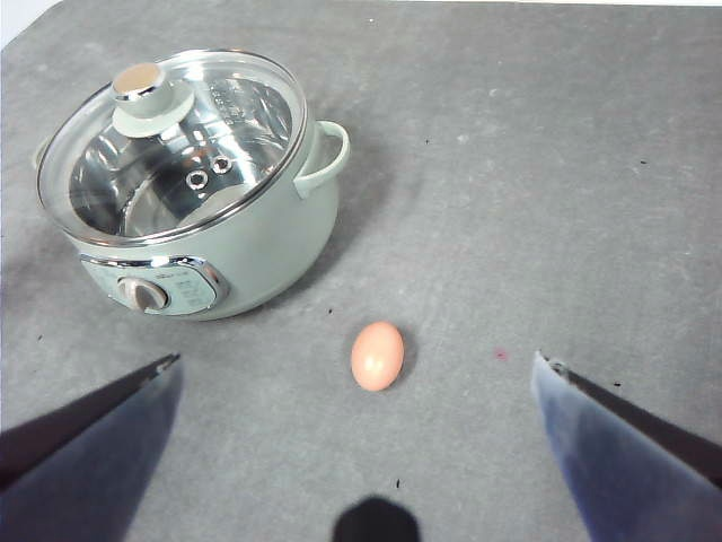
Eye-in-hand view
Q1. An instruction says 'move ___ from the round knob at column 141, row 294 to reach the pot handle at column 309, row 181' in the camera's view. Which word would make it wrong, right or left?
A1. left

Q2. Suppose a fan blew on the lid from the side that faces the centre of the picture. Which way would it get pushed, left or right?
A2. left

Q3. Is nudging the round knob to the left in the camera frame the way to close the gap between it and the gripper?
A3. no

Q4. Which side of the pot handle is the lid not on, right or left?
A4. right

